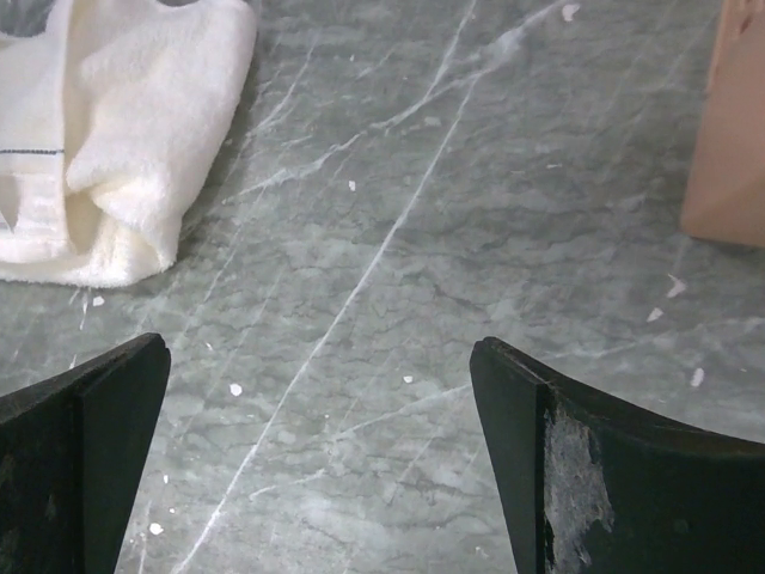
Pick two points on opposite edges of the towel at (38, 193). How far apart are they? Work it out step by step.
Actual span ≈ 15.5 cm
Edges: (38, 35), (38, 281)
Span in pixels = 281 - 35 = 246 px
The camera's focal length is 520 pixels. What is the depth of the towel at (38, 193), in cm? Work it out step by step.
Depth = focal length · actual span / span in pixels = 520 · 15.5 / 246 = 32.8 cm
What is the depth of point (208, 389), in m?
0.30
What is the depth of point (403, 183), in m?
0.28
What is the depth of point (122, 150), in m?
0.29
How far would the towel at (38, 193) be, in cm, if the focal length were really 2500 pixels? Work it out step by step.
Depth = focal length · actual span / span in pixels = 2500 · 15.5 / 246 = 157.5 cm
